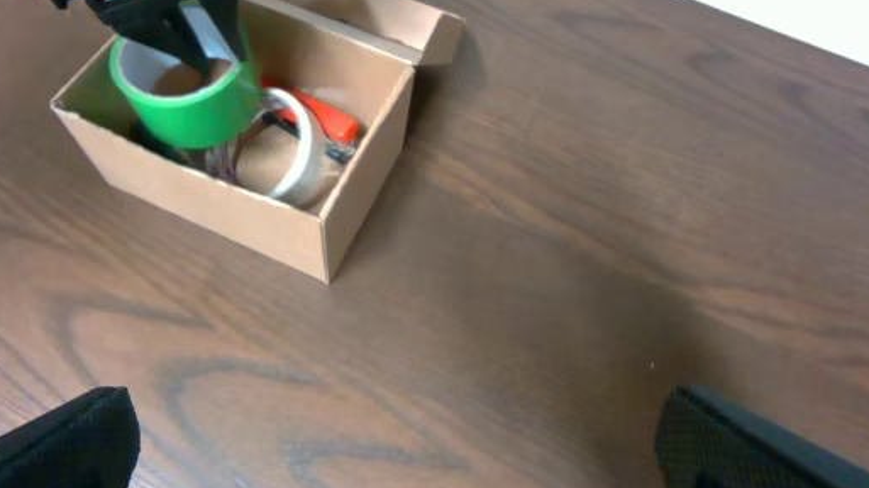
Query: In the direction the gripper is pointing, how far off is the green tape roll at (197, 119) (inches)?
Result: around 10.0 inches
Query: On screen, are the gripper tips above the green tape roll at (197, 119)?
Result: no
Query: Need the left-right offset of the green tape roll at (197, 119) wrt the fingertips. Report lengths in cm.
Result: left 12.0 centimetres
